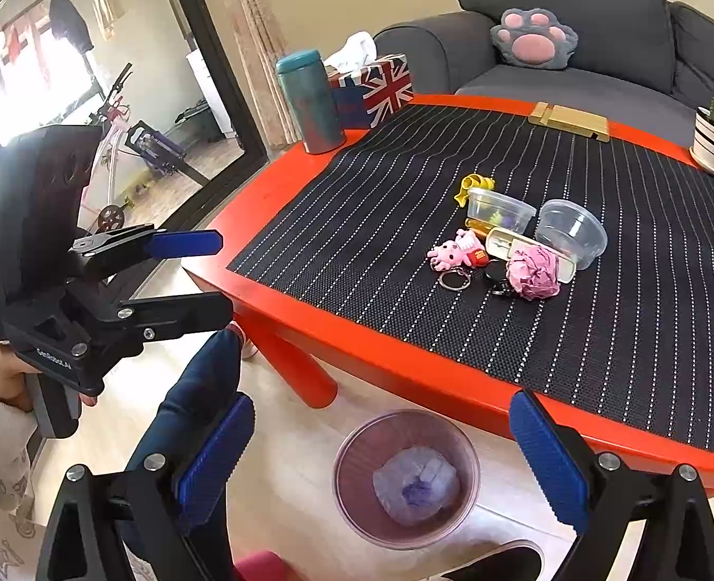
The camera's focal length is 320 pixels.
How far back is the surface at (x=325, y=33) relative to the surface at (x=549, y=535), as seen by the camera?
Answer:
25.2 inches
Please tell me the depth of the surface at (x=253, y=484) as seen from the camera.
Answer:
24.6 inches
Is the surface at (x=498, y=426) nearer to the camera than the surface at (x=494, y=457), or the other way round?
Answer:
the surface at (x=498, y=426)
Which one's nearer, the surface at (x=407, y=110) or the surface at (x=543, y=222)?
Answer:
the surface at (x=543, y=222)
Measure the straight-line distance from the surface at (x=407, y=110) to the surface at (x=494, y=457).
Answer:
26.6 inches
